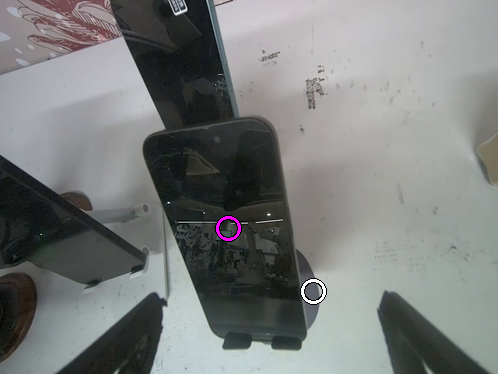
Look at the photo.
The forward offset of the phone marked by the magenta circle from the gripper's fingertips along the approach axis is 4.1 cm.
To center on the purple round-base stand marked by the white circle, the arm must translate right.
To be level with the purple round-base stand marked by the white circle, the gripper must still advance 8.6 cm.
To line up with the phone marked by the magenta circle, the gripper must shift left.
